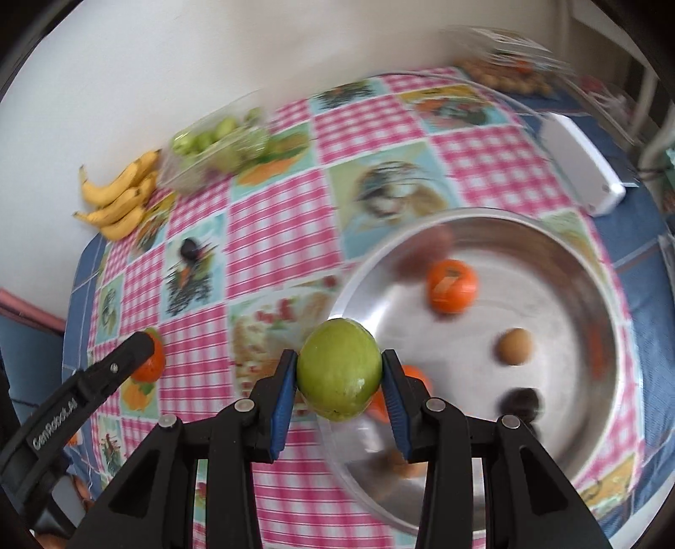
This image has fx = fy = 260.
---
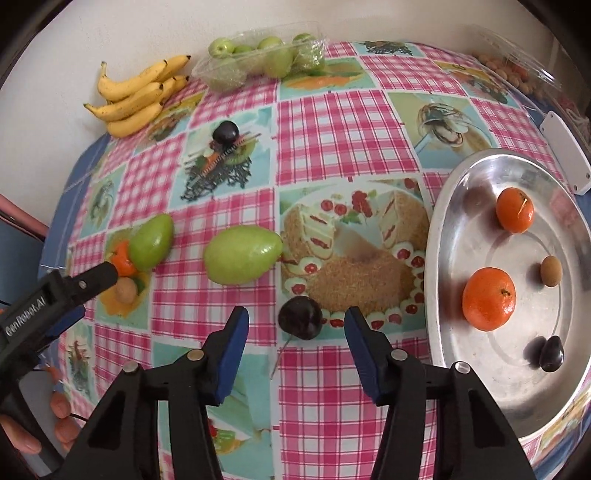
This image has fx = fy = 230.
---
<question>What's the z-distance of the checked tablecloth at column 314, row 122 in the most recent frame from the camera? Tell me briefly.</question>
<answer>About 20.1 cm from the camera.</answer>
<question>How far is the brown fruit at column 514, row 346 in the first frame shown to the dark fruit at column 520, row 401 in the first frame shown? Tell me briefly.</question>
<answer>Estimated: 3.8 cm.</answer>
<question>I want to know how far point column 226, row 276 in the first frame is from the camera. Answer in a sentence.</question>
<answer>Point column 226, row 276 in the first frame sits about 26.0 cm away.</answer>
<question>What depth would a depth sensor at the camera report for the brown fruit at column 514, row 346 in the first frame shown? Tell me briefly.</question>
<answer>Maybe 14.1 cm.</answer>
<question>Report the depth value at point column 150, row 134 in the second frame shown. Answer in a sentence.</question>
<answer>Its depth is about 28.3 cm.</answer>
